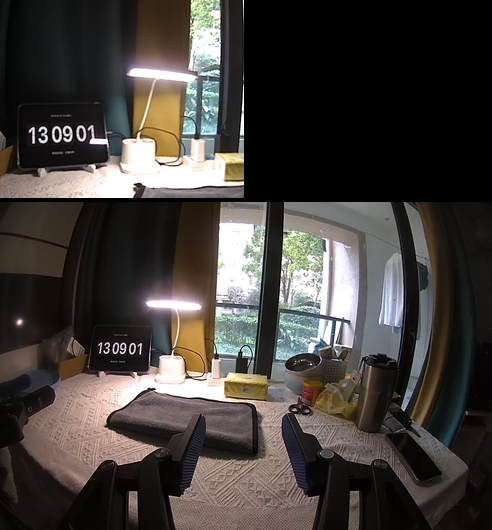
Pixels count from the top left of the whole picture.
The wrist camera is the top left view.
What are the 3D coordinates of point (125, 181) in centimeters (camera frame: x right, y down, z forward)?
(0.5, 18.9, 48.9)

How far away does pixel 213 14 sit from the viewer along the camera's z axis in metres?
2.417

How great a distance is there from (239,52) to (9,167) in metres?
0.830

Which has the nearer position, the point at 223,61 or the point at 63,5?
the point at 63,5

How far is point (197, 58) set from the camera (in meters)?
2.500

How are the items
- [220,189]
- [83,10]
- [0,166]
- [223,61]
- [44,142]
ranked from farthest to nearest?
[223,61] → [83,10] → [44,142] → [0,166] → [220,189]

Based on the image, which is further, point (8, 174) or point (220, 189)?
point (8, 174)

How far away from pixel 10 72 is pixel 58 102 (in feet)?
0.636

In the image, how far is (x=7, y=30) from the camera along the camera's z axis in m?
0.637

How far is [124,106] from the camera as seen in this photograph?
0.647 metres

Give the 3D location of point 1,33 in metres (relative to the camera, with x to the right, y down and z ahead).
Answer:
(-0.386, -0.226, 0.624)

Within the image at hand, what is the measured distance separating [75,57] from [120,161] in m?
0.334

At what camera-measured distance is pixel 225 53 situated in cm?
76.3

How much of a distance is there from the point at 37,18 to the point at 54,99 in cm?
26.1

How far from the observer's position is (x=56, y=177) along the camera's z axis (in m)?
0.507

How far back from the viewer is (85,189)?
44.2 cm

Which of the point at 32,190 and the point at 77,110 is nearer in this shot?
the point at 32,190

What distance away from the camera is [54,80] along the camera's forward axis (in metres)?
0.649

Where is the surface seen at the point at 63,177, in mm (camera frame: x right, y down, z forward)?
(-149, 183, 512)

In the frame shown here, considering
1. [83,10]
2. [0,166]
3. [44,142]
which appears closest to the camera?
[0,166]

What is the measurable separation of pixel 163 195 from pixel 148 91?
0.313 metres

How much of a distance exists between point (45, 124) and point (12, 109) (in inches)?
6.45

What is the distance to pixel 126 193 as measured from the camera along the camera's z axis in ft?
1.398
